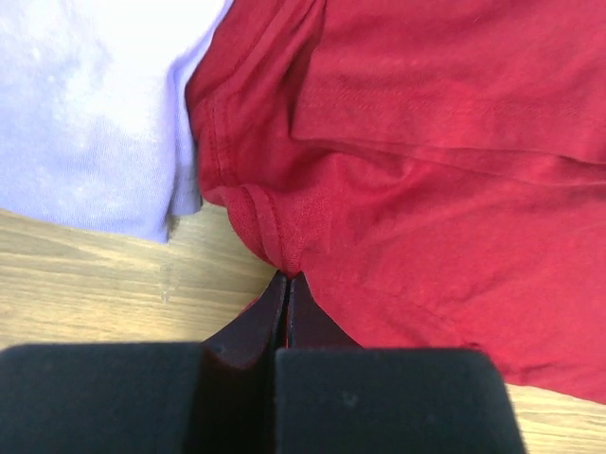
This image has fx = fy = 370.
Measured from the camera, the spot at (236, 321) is 0.093 m away.
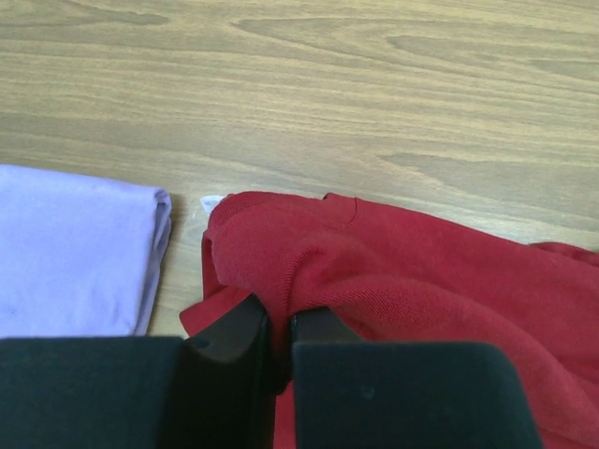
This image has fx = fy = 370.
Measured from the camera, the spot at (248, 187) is 0.280 m away.
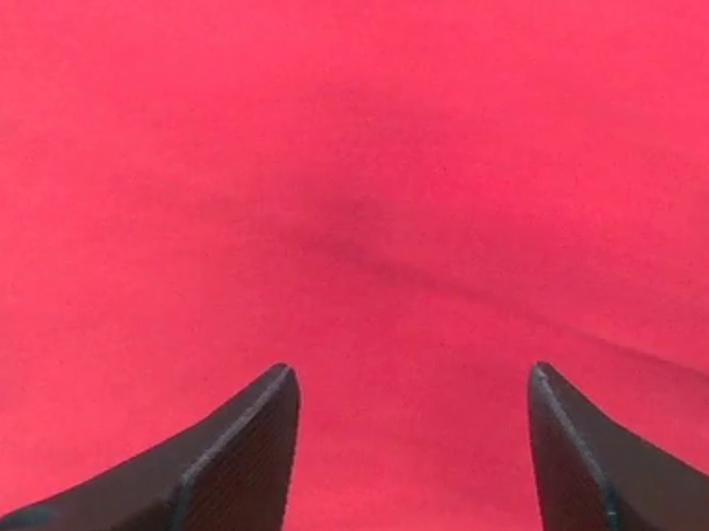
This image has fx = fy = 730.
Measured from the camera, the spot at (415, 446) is 0.241 m away.
